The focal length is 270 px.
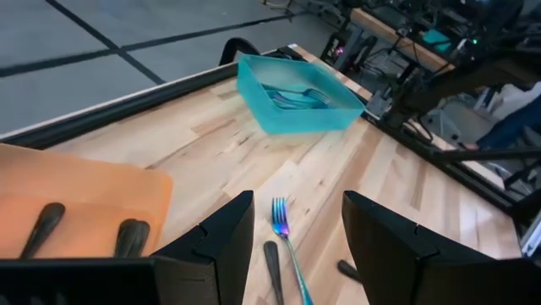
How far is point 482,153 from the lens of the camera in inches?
25.85

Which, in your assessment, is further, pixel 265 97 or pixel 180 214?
pixel 265 97

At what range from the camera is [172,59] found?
6.880 ft

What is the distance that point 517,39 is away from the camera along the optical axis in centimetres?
38.1

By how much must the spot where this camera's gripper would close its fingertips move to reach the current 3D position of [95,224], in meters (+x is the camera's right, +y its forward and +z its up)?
(-0.208, 0.192, -0.058)

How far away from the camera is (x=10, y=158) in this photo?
26.2 cm

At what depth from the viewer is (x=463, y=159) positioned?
67.9 cm

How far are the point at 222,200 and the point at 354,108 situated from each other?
1.378ft

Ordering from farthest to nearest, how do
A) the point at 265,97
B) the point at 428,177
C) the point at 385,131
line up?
the point at 385,131, the point at 428,177, the point at 265,97

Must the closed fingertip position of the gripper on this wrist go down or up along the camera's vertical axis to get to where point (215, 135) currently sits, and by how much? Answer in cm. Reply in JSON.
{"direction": "up", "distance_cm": 5.2}

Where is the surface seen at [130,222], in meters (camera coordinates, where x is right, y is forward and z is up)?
(-0.163, 0.311, -0.077)

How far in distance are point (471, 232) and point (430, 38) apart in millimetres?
1852

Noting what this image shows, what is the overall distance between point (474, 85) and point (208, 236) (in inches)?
22.49

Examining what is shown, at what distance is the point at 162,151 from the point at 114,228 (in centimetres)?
13.4

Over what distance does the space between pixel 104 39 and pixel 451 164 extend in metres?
2.248

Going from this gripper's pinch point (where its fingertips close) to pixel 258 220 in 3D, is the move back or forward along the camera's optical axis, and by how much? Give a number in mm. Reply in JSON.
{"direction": "forward", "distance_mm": 277}

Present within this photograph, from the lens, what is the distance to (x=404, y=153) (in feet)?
2.260

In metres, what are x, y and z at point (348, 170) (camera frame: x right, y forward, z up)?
(0.151, 0.549, -0.031)

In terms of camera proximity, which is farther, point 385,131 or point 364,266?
point 385,131

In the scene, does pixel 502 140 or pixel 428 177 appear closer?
pixel 428 177

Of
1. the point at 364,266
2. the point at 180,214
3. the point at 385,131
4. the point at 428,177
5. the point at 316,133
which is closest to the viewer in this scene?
the point at 364,266

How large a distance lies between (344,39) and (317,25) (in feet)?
5.611

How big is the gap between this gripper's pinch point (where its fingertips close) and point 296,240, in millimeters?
297

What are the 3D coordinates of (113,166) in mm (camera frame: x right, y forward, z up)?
(-166, 283, -12)

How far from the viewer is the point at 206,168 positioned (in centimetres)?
41.7

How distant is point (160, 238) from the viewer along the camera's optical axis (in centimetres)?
31.8

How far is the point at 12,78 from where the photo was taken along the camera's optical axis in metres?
1.400
